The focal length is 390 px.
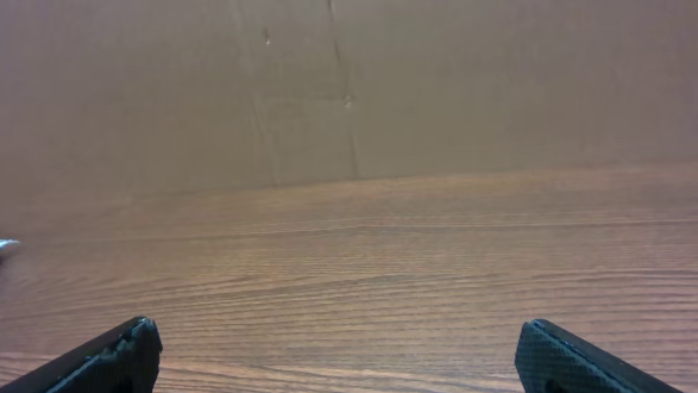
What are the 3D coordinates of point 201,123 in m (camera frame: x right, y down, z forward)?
(-0.247, -0.123, 0.638)

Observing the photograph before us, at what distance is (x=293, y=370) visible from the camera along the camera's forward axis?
1.028 ft

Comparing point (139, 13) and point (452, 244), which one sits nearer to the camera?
point (452, 244)

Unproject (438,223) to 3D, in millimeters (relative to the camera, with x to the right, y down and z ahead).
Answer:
(112, 34, 492)

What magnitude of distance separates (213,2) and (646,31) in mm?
575

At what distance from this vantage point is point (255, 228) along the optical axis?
54.5 centimetres

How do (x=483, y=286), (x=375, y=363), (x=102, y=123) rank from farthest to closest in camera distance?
1. (x=102, y=123)
2. (x=483, y=286)
3. (x=375, y=363)

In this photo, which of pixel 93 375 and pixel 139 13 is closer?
pixel 93 375

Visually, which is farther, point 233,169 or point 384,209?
point 233,169

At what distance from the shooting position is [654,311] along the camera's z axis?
0.32 metres

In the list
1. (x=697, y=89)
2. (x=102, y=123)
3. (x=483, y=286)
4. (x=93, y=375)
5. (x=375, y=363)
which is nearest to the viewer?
(x=93, y=375)

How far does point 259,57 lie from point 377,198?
0.899 ft

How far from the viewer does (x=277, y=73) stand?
0.58 meters

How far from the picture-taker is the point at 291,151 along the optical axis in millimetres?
641

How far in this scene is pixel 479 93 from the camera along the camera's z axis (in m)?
0.56

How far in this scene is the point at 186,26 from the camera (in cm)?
56.5

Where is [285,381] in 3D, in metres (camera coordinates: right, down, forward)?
(-0.050, 0.147, 0.305)

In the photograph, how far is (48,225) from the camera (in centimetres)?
66.2

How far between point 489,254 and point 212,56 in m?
0.48

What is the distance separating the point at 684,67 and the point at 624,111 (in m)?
0.08

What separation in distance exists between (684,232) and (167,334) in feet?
1.76

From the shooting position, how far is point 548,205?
1.609ft

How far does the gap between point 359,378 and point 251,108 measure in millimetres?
453
